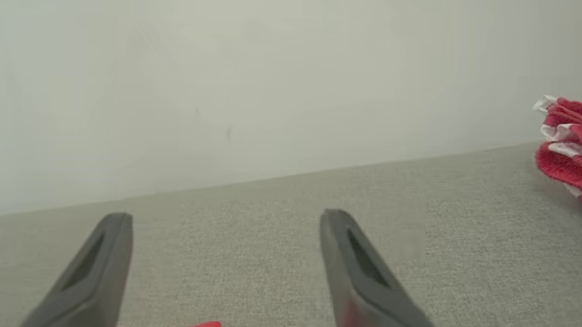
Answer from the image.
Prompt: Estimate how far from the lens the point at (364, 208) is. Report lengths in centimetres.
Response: 37.4

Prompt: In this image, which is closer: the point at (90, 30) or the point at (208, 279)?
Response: point at (208, 279)

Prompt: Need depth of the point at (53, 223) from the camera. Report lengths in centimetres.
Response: 44.6

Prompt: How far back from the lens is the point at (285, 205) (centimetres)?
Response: 40.0

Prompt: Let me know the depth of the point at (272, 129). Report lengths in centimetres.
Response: 61.3

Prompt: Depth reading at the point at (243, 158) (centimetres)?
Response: 62.8

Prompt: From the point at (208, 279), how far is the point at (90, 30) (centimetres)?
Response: 40.7

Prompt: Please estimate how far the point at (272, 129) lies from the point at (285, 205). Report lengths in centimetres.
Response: 22.8

